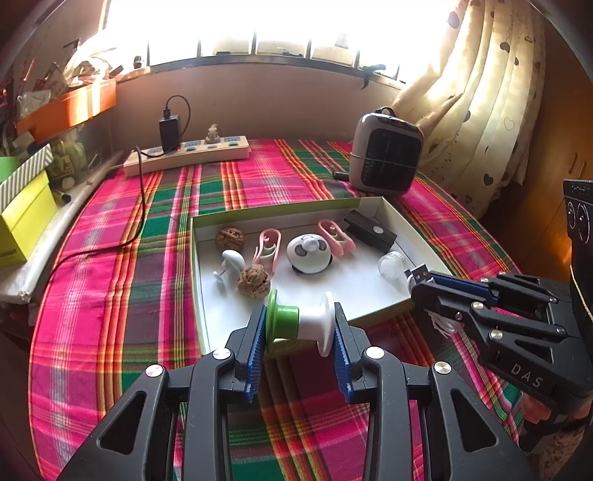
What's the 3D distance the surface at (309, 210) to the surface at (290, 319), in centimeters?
Roughly 17.9 cm
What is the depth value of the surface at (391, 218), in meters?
Roughly 0.275 m
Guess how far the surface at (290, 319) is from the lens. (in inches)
Roughly 4.0 in
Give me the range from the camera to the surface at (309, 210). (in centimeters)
Roughly 26.1 cm
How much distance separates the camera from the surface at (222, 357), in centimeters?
Roughly 7.5 cm
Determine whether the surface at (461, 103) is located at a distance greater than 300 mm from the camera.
Yep
